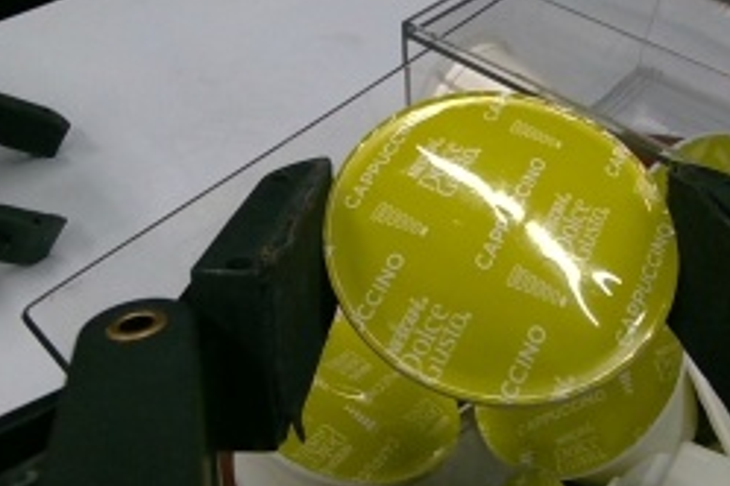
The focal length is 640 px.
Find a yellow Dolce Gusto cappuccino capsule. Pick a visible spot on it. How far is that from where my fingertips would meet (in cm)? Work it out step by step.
Where the fingertips would meet: pixel (497, 235), depth ~ 11.2 cm
Yellow Dolce Gusto cappuccino capsule: pixel (502, 244), depth ~ 8.3 cm
Forward = object depth - fingertip depth = 8.3 - 11.2 = -2.9 cm
Right of the fingertips ~ -0.2 cm
Down from the fingertips ~ -0.1 cm
Total distance = sqrt(forward**2 + right**2 + down**2) = sqrt((-2.9)**2 + (-0.2)**2 + (-0.1)**2) = 2.9 cm
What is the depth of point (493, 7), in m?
0.201
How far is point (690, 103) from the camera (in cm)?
17.9
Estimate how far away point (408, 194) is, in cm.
8.7
